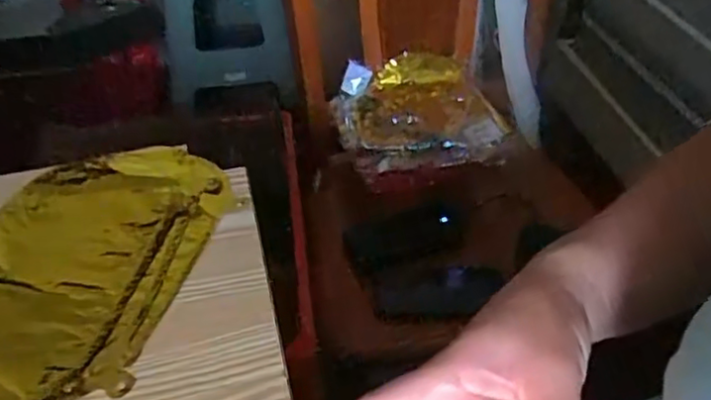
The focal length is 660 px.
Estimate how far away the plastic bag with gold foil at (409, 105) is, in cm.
98.6
